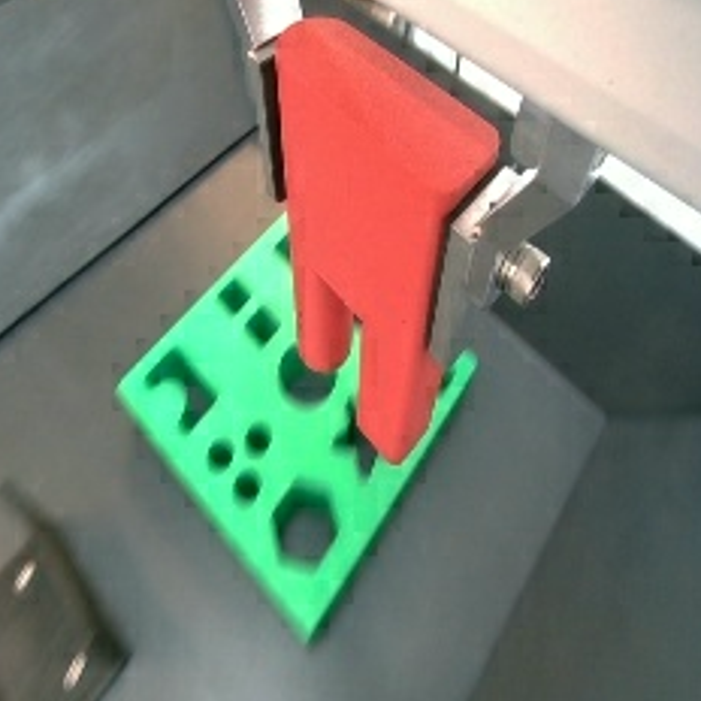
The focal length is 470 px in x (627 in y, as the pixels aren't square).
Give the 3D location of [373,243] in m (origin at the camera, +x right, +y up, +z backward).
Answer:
(0.006, 0.021, -0.124)

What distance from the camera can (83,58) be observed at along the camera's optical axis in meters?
0.506

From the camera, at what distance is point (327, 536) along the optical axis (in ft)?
1.350

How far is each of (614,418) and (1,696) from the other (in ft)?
1.815

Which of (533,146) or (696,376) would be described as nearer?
(533,146)

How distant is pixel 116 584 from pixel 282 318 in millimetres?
221

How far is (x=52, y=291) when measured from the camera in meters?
0.499

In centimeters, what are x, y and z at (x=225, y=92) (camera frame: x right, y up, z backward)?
(-16.1, 24.9, -59.5)

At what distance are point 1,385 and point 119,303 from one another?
0.123 metres

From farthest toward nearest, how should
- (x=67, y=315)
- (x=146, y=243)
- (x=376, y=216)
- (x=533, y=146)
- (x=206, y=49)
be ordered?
(x=206, y=49)
(x=146, y=243)
(x=67, y=315)
(x=376, y=216)
(x=533, y=146)

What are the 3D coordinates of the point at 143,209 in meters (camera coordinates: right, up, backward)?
(-0.243, 0.124, -0.545)

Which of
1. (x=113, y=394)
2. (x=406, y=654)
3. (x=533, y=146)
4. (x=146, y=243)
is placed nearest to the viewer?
(x=533, y=146)

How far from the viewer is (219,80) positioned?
1.937 ft

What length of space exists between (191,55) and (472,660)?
578 mm

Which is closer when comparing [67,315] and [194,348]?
[194,348]

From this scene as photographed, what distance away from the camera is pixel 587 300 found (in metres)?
0.439

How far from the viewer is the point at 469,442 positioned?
457 mm

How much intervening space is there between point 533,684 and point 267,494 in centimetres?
22.4

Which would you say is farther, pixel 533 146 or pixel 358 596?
pixel 358 596

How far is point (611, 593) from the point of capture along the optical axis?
35.5cm

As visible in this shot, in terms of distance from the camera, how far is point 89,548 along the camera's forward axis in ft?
1.315

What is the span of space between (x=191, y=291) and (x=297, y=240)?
0.392 m

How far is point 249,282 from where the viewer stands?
0.459 m
